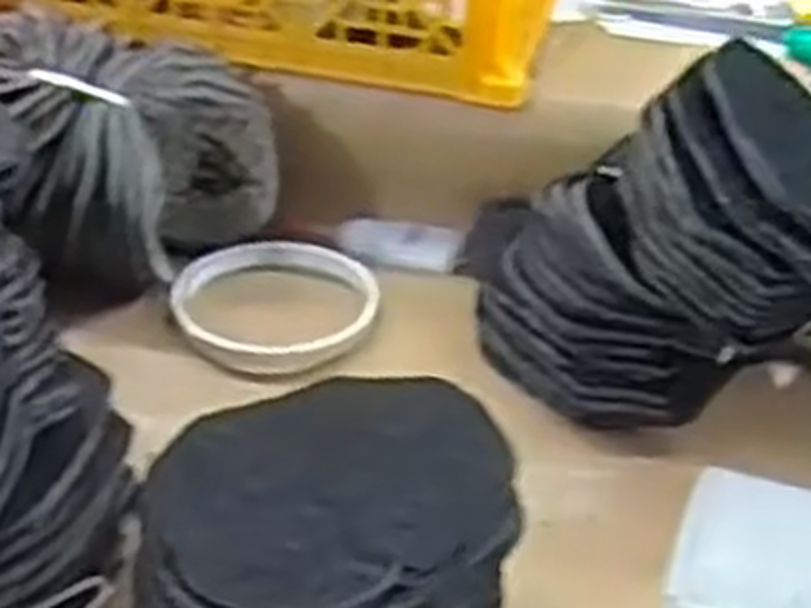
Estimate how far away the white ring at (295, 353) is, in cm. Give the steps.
Edge pixels: (168, 309), (380, 309)
Physical size ≈ 9.0 cm
Size in the image = 380 - 168 = 212 px
Focal length ≈ 1500 px
Depth = focal length · physical size / size in the image = 1500 · 9.0 / 212 = 63.7 cm
